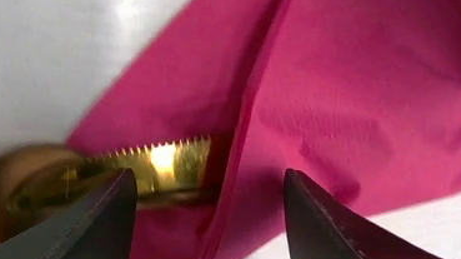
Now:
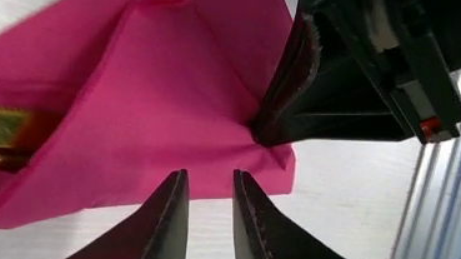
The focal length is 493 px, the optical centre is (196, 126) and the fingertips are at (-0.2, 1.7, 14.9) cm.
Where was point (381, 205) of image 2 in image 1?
out of view
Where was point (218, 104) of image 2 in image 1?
[439, 67]
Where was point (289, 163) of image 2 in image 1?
out of view
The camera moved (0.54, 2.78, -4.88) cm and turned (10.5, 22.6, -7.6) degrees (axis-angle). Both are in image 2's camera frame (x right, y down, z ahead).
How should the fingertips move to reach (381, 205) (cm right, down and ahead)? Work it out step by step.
In image 1: out of view, so can't triangulate
Estimated depth: about 35.8 cm
Right of the camera: about 13.7 cm
Down from the camera: about 5.8 cm
From the fingertips = (right, down, depth) - fingertips = (13.7, 5.8, 35.8) - (-0.2, 1.7, 14.9) = (13.9, 4.1, 20.9) cm
Is that point where the fingertips would close? no
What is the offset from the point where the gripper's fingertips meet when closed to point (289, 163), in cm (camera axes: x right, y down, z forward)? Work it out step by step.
In image 1: out of view, so can't triangulate
Estimated depth: about 27.8 cm
Right of the camera = (x - centre x) * depth / focal length = (289 - 196) * 27.8 / 493 = 5.2 cm
Down from the camera = (y - centre y) * depth / focal length = (163 - 126) * 27.8 / 493 = 2.1 cm
From the fingertips = (right, down, depth) - fingertips = (5.2, 2.1, 27.8) - (-0.2, 1.7, 14.9) = (5.4, 0.4, 12.9) cm
Is that point where the fingertips would close? no
